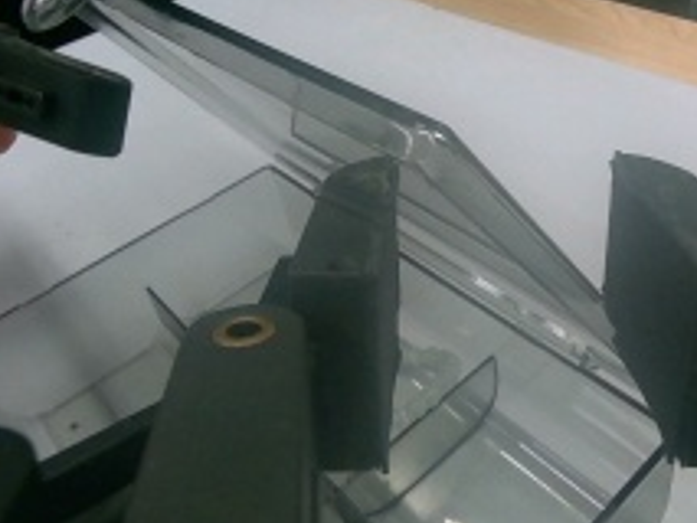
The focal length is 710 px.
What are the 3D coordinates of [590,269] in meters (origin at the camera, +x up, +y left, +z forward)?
(-0.003, -0.092, 0.260)

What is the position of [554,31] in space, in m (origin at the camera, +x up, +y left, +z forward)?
(0.152, -0.136, 0.447)

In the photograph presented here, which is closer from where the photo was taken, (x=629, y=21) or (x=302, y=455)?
(x=302, y=455)

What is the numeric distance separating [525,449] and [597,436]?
0.022 m

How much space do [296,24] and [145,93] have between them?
111 millimetres

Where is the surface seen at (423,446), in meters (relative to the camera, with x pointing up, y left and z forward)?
(-0.053, -0.022, 0.206)

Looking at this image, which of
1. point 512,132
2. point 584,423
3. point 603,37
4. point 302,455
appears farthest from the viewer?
point 603,37

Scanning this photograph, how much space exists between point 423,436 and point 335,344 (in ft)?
0.441

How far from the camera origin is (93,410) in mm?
264

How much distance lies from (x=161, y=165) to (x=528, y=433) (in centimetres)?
24.9

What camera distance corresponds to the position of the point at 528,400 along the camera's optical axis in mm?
217

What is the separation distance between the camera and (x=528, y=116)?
1.140 ft

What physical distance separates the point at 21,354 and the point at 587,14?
390 millimetres

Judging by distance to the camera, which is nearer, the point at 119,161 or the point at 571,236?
the point at 571,236

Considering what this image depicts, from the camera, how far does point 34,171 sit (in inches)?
16.06

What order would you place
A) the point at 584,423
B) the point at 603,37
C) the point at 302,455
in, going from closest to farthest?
the point at 302,455 < the point at 584,423 < the point at 603,37

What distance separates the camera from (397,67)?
41.4 centimetres

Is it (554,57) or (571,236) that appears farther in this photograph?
(554,57)

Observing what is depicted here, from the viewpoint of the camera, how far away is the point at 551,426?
0.214 meters

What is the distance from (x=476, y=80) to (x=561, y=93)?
0.050m

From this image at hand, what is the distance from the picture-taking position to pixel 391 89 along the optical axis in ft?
1.291

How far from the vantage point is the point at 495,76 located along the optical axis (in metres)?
0.383

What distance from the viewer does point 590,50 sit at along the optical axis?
42.1cm
